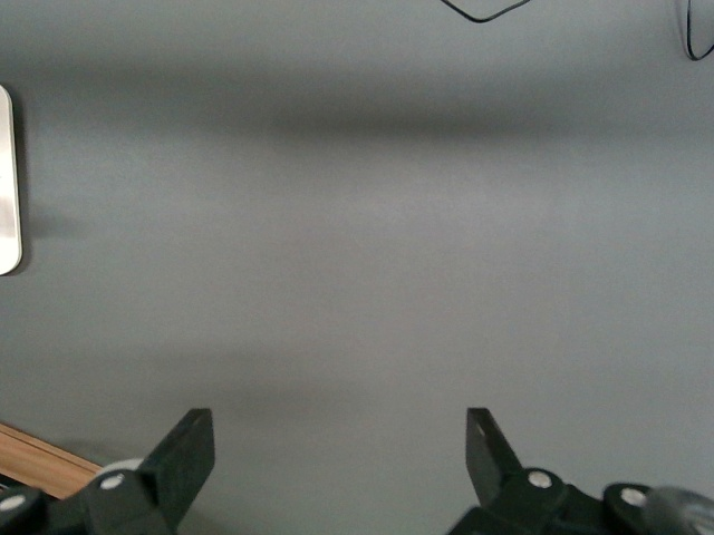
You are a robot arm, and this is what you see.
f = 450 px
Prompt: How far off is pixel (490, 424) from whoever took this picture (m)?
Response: 0.128

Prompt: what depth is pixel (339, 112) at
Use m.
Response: 0.568

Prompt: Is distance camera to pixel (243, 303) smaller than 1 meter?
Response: yes

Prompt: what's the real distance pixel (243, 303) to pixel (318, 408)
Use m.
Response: 0.180

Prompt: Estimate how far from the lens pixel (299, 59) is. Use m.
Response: 0.557

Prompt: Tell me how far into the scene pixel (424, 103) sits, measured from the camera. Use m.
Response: 0.567

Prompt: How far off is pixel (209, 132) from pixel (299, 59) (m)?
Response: 0.146

